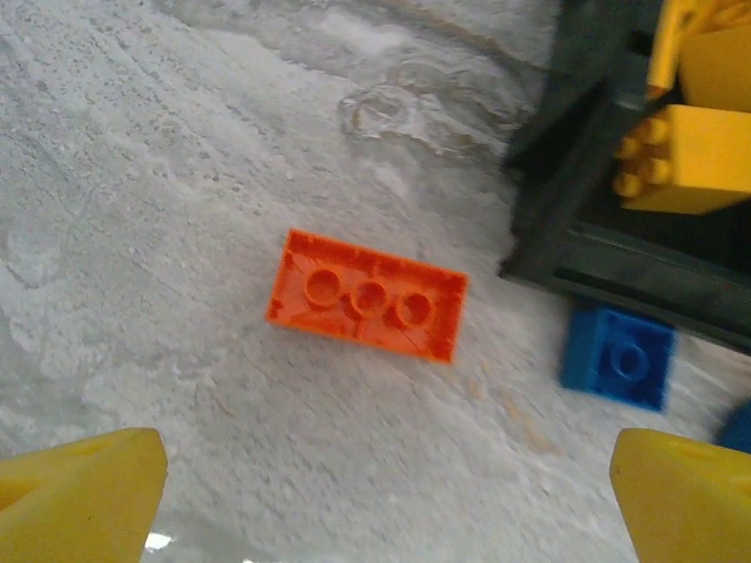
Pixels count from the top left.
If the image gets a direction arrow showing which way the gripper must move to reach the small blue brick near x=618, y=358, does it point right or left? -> right
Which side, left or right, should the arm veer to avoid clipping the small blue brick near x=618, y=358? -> left
